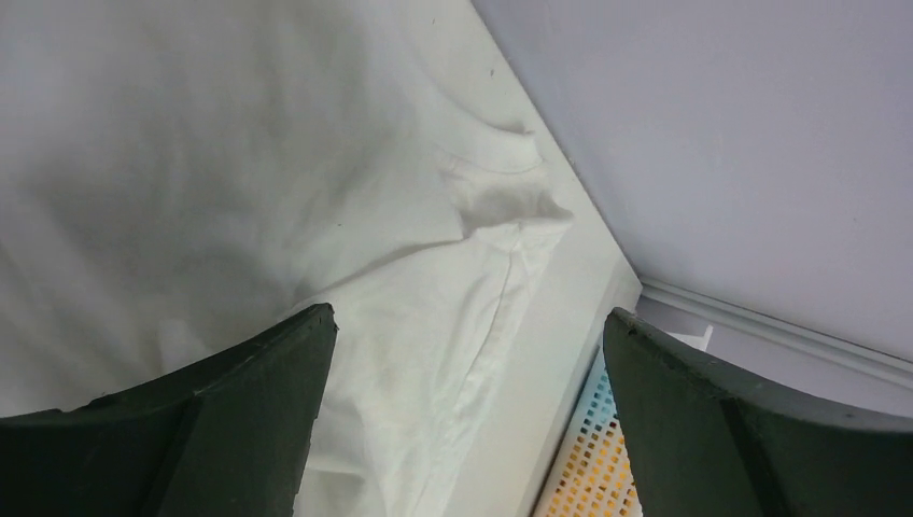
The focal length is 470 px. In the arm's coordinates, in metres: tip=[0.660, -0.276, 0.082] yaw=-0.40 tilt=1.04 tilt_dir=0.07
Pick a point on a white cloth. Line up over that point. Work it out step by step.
White cloth: pixel (269, 162)
Going straight down, the gripper lands at: (358, 278)
Error right in the picture ≈ -0.028 m
Error up in the picture ≈ 0.051 m
Picture right, in the arm's axes = (cos(yaw), sin(yaw)) = (cos(-0.40), sin(-0.40)) = (0.921, -0.389)
Picture up, in the arm's axes = (-sin(yaw), cos(yaw)) = (0.389, 0.921)
Move = error right × picture right + error up × picture up = -0.028 × (0.921, -0.389) + 0.051 × (0.389, 0.921) = (-0.006, 0.058) m
Target = tip + move = (0.660, -0.276) + (-0.006, 0.058) = (0.654, -0.218) m
Distance to move = √((-0.006)² + 0.058²) = 0.058 m
Lined up before moving (within 0.02 m)? 0.058 ≥ 0.02, so no
